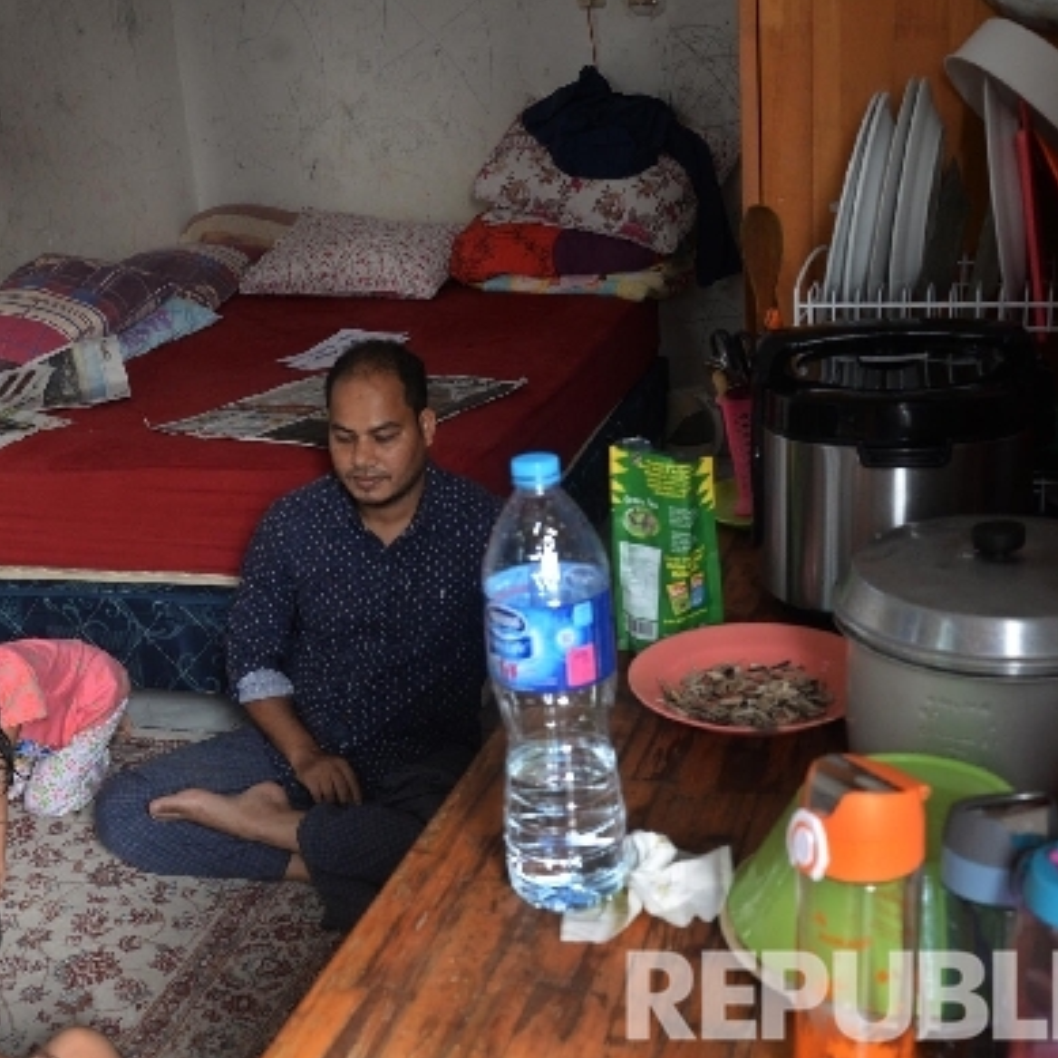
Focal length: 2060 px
camera-nearest of the clear water bottle at 553,692 and the electric pressure cooker at 888,439 ... The clear water bottle.
the clear water bottle at 553,692 width ... 0.3 feet.
the clear water bottle at 553,692 longest dimension ... 1.1 feet.
